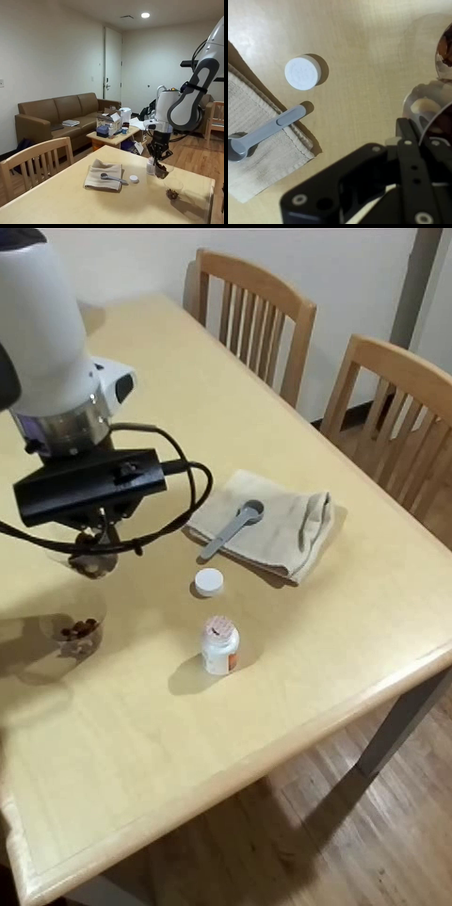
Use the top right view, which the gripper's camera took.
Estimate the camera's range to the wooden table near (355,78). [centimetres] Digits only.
31.0
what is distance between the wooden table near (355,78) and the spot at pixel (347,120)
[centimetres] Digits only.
6.7
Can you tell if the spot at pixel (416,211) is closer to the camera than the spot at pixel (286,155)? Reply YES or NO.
YES
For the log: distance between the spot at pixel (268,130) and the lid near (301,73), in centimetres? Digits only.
10.0
